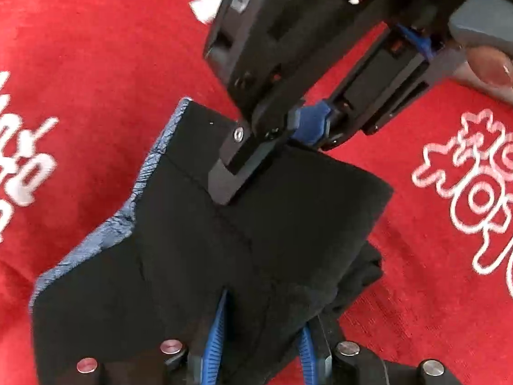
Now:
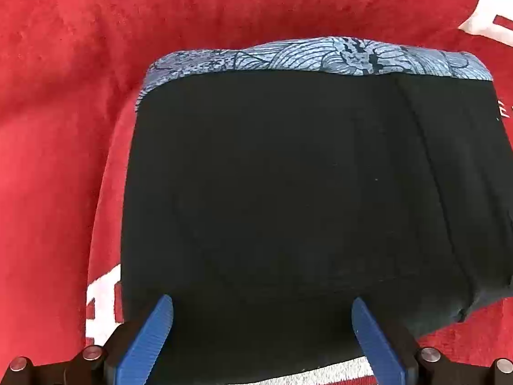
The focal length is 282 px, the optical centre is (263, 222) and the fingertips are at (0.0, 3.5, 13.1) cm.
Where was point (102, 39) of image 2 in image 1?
[14, 273]
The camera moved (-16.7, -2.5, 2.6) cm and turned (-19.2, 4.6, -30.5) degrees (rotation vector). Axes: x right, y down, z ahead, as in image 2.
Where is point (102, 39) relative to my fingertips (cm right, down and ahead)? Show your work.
Match in image 1: (14, 273)
Lens distortion: too large to triangulate
Estimated depth ≈ 18.3 cm
Right of the camera ≈ -14.4 cm
Down from the camera ≈ -16.5 cm
Offset = (right, down, depth) − fingertips = (-14.4, -16.5, 18.3) − (0.0, 3.5, 13.1) = (-14.4, -20.0, 5.2) cm
If I closed now, would that point be between the fingertips? no
